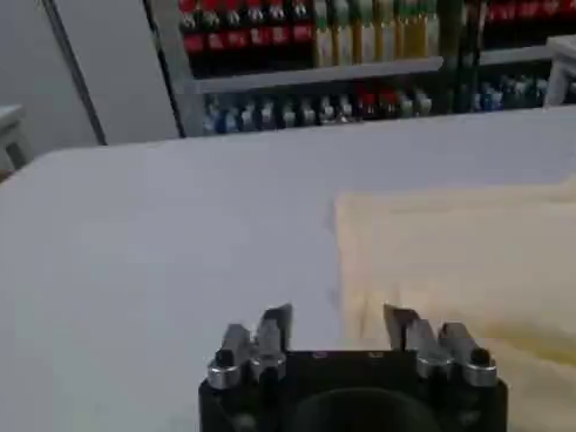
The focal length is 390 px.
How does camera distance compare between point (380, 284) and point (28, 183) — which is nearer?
point (380, 284)

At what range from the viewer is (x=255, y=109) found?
145.6 centimetres

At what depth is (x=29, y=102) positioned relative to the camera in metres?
2.00

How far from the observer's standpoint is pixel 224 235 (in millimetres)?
425

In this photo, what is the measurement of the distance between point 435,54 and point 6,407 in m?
1.41

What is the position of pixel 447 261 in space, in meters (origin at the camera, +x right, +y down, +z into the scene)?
(0.147, 0.041, 0.345)

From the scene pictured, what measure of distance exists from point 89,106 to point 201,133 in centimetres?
88.6

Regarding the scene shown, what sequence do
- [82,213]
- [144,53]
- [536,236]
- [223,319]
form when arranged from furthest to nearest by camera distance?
[144,53] → [82,213] → [536,236] → [223,319]

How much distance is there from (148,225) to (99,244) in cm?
5.4

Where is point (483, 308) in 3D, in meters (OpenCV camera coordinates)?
(0.152, 0.072, 0.289)

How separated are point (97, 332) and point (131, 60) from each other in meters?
1.87

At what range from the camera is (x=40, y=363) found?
0.31 m

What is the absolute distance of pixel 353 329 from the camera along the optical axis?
291mm

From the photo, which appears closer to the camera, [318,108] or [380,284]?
[380,284]

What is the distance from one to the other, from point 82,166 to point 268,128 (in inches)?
34.06

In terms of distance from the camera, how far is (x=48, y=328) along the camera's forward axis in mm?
336

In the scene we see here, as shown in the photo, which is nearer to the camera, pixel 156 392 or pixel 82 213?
pixel 156 392

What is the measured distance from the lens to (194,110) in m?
1.44

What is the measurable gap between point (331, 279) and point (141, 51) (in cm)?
188.9

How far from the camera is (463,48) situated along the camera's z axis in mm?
1196

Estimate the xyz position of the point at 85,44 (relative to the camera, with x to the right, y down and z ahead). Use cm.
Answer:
(-93.4, -79.5, 186.3)

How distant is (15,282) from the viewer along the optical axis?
1.305 feet

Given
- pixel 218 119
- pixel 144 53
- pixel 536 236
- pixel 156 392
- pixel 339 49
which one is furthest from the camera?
pixel 144 53
